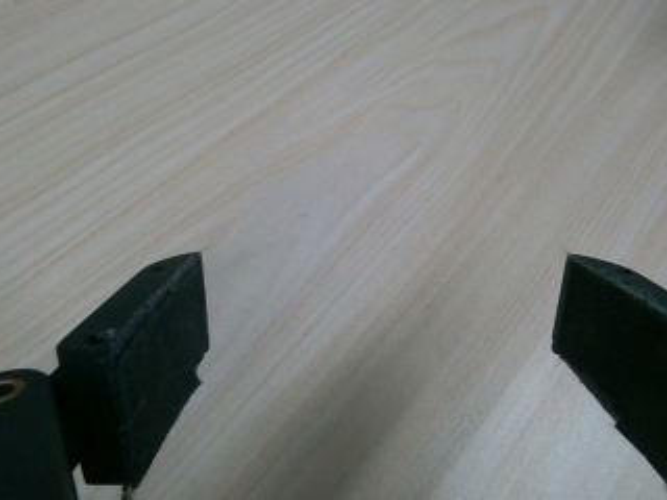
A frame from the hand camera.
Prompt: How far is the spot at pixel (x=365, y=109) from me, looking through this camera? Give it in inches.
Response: 7.9 inches

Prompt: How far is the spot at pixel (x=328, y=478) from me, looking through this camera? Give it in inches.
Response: 5.2 inches

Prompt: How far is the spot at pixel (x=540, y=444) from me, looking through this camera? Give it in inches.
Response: 5.6 inches

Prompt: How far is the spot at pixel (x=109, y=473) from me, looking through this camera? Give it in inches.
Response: 2.7 inches

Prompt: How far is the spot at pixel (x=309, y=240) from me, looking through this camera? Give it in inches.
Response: 6.6 inches

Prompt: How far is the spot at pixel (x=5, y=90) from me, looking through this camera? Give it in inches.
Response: 7.5 inches

